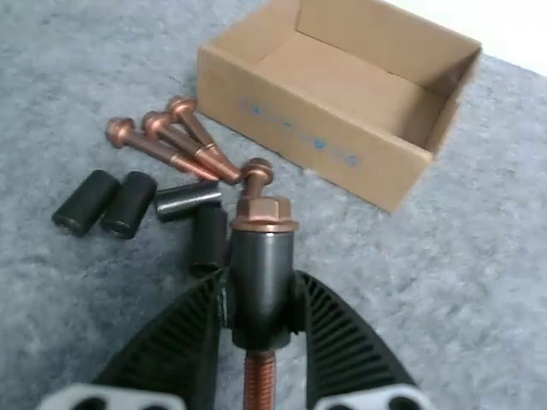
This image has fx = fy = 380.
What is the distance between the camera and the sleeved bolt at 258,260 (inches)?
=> 4.5 in
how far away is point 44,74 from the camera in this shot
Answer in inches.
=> 10.5 in
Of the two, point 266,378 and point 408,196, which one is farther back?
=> point 408,196
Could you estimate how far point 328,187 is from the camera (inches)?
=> 9.8 in
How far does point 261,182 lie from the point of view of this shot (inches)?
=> 9.0 in
